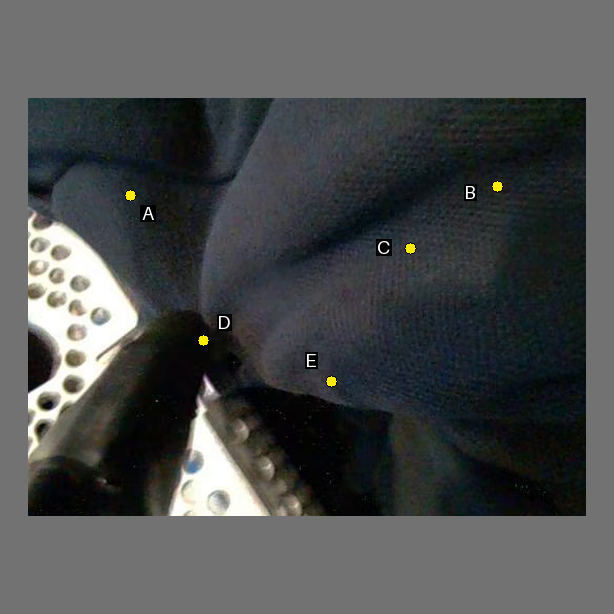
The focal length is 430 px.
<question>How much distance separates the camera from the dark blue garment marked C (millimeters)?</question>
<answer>around 58 millimeters</answer>
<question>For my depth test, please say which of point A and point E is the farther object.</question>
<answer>point A</answer>
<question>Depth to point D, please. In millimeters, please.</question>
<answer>around 95 millimeters</answer>
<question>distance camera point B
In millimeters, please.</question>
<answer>around 54 millimeters</answer>
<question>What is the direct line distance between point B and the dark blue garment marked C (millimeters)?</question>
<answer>around 13 millimeters</answer>
